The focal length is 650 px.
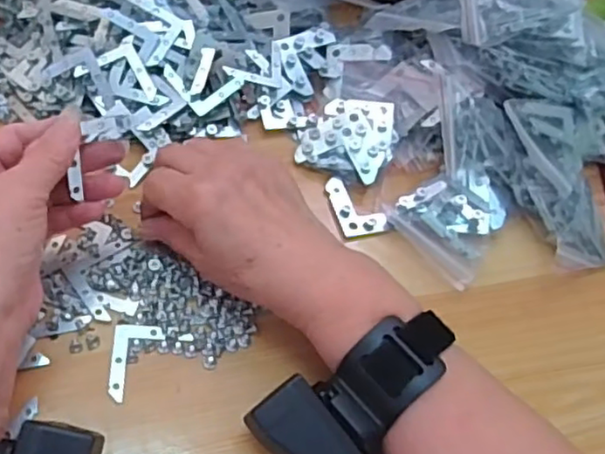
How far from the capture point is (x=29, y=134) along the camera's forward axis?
1.004 ft

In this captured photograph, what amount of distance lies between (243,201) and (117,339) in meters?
0.10

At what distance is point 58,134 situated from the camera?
303mm

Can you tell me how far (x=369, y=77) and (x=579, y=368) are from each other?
0.23 meters

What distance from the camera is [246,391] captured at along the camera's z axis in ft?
1.13

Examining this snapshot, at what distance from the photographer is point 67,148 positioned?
0.30 meters

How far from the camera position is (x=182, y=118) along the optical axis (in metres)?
0.42

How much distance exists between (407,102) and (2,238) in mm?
297

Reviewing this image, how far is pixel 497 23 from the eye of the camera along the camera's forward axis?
1.415 feet

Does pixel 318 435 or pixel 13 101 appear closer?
pixel 318 435

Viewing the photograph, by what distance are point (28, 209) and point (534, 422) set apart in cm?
25.0

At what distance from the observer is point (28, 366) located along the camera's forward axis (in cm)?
32.4

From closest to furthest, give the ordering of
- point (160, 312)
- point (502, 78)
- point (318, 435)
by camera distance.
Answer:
point (318, 435), point (160, 312), point (502, 78)

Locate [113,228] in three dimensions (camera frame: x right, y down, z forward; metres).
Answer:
(-0.115, 0.001, 0.377)

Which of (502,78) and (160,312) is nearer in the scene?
(160,312)

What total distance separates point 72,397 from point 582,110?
0.37 m

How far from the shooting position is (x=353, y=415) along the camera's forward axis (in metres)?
0.31

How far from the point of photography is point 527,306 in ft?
1.37

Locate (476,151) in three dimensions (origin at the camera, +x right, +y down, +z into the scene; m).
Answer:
(0.108, -0.048, 0.427)

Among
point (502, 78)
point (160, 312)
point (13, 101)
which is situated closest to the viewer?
point (160, 312)

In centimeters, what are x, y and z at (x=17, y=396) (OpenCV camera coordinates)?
(-14.5, 8.6, 31.3)

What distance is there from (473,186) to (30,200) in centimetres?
28.2
